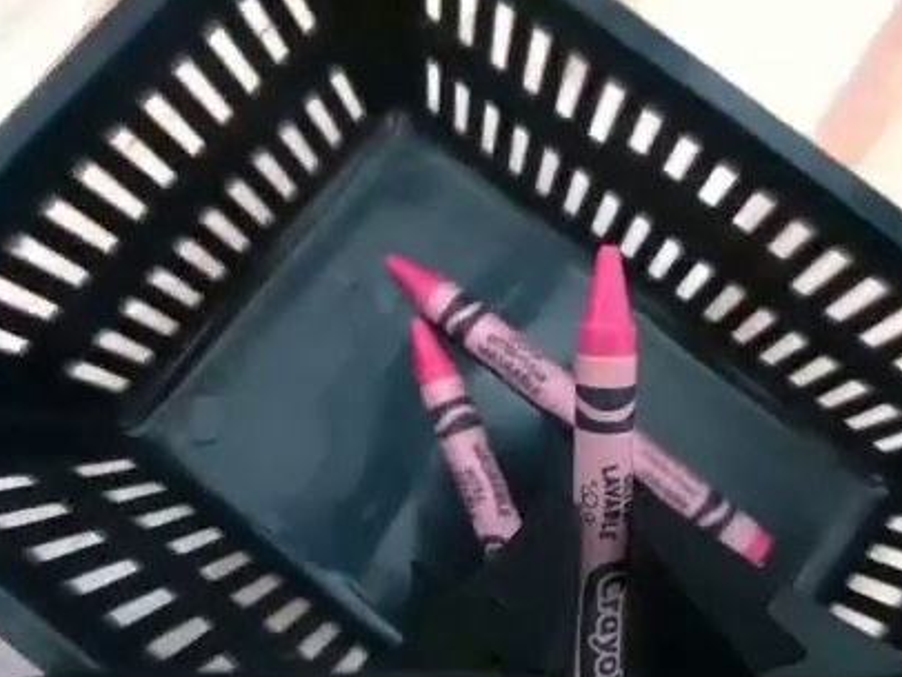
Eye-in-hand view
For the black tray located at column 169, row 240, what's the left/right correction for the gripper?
7.3 cm left
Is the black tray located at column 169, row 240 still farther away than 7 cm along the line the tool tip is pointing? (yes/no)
no
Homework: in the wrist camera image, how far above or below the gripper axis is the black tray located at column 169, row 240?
3.8 cm up
